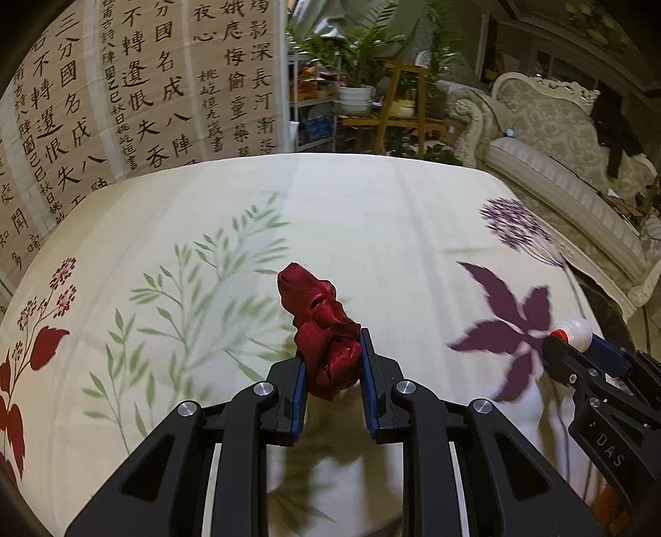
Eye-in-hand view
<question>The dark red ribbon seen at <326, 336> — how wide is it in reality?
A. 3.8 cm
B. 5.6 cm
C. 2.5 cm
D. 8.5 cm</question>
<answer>C. 2.5 cm</answer>
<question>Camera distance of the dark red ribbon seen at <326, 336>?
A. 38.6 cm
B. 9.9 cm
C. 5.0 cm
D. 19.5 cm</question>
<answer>B. 9.9 cm</answer>
